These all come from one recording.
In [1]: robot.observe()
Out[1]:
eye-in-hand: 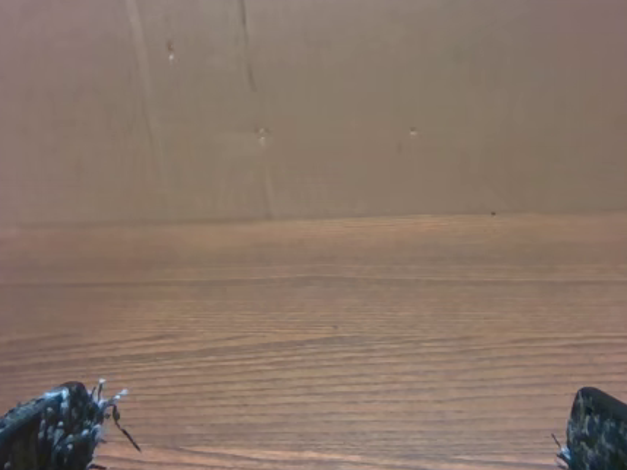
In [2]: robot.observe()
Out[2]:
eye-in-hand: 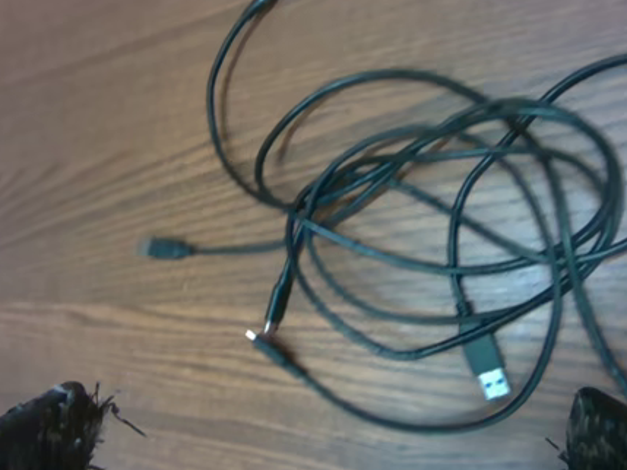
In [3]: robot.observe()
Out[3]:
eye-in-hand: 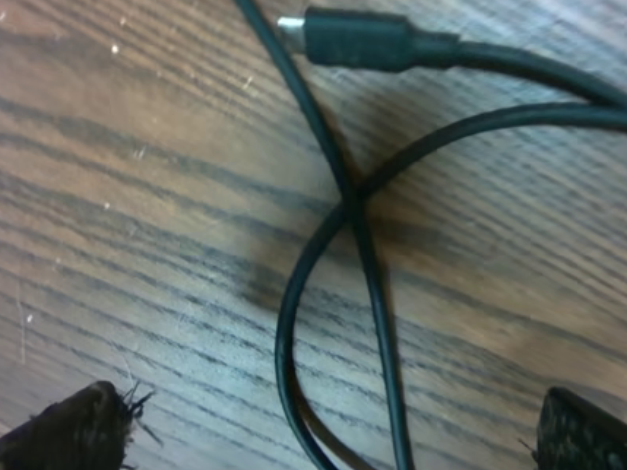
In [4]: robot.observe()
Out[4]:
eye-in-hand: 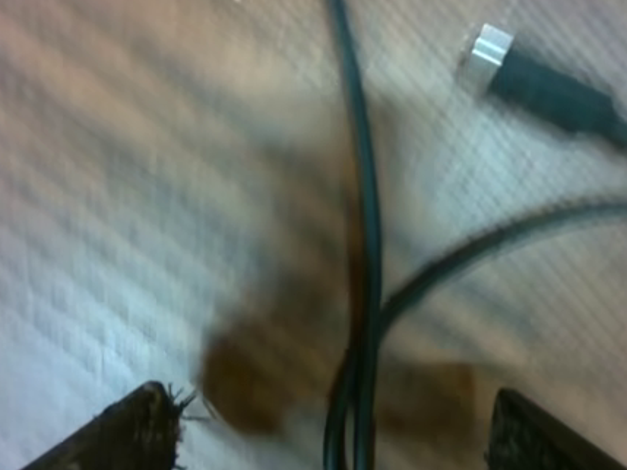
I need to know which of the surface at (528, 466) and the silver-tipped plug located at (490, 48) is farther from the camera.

The silver-tipped plug located at (490, 48).

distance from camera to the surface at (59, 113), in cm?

Approx. 10.8 centimetres.

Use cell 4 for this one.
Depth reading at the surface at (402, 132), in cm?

Approx. 10.1 centimetres.

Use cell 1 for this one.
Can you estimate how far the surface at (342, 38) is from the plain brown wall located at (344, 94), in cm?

Approx. 6.3 centimetres.

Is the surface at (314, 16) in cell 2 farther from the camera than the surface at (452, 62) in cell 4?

Yep.

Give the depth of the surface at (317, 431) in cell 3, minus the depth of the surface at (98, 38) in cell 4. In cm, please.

3.0 centimetres.

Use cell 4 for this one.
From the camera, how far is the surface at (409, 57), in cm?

Approx. 10.0 centimetres.

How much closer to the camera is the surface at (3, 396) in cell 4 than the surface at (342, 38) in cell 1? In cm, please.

43.4 centimetres.

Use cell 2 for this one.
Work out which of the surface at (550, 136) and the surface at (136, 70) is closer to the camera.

The surface at (550, 136).

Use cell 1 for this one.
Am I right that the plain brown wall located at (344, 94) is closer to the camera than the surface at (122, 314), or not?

Nope.

